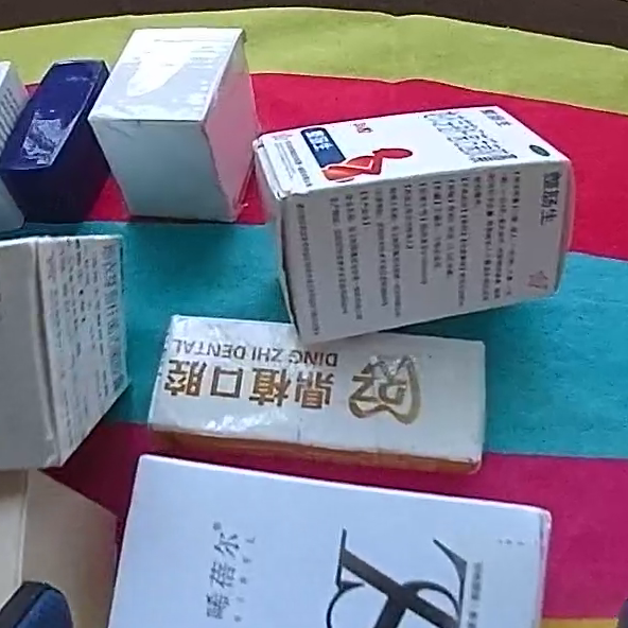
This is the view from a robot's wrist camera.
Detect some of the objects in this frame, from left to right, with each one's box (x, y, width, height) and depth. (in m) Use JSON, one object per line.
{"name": "white box", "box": [90, 29, 168, 193], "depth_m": 0.147}
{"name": "white box", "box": [149, 316, 336, 155], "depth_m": 0.151}
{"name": "white box", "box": [256, 106, 317, 236], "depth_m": 0.136}

